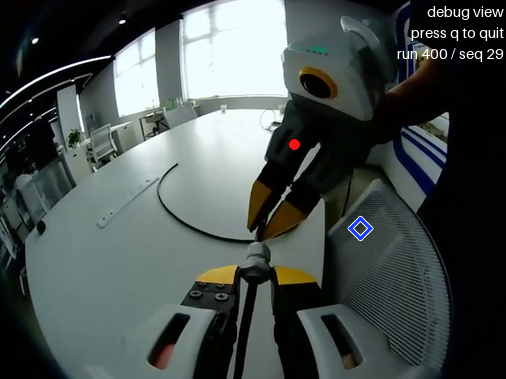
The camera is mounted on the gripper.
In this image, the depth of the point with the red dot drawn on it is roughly 147 mm.
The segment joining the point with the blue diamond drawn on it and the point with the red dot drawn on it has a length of 220 mm.
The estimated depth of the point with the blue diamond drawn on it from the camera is 259 mm.
